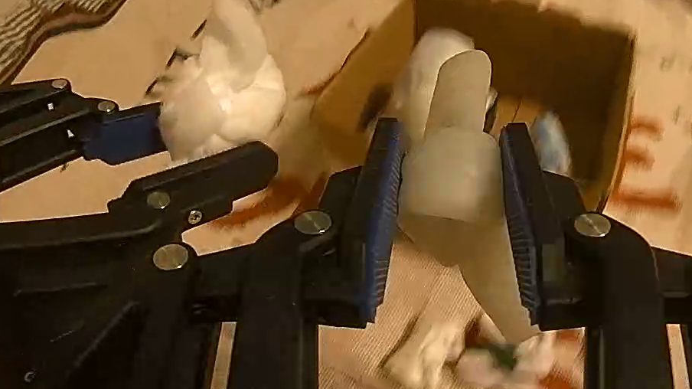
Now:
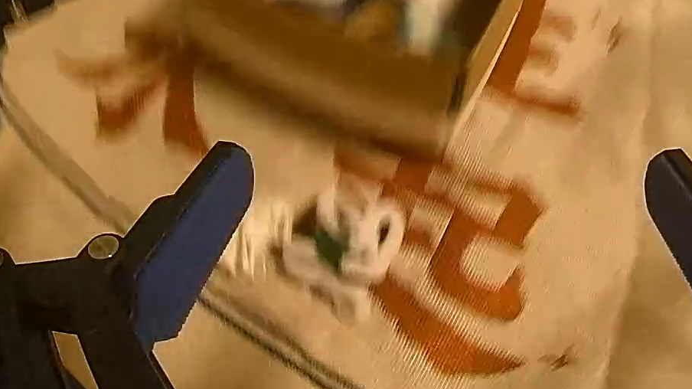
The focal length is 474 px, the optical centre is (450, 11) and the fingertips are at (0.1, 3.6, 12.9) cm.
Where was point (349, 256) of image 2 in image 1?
[520, 359]
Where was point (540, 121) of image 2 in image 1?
[645, 216]
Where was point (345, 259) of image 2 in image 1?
[518, 362]
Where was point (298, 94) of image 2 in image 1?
[446, 230]
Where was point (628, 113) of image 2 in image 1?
out of view
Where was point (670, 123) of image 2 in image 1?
out of view
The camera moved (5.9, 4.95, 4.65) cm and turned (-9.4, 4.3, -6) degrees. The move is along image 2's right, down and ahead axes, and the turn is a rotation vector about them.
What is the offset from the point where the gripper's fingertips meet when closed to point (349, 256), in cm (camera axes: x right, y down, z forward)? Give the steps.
Match in image 1: (520, 359)
Lens distortion: too large to triangulate
Depth ≈ 22.5 cm
Right of the camera ≈ -5.4 cm
Down from the camera ≈ 13.1 cm
Offset = (right, down, depth) - fingertips = (-5.4, 13.1, 22.5) - (0.1, 3.6, 12.9) = (-5.5, 9.5, 9.6) cm
Between the fingers? no
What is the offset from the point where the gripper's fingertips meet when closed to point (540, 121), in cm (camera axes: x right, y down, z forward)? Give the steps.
Match in image 1: (645, 216)
Lens distortion: too large to triangulate
Depth ≈ 34.9 cm
Right of the camera ≈ 6.9 cm
Down from the camera ≈ 8.4 cm
Offset = (right, down, depth) - fingertips = (6.9, 8.4, 34.9) - (0.1, 3.6, 12.9) = (6.8, 4.8, 22.0) cm
Between the fingers? no
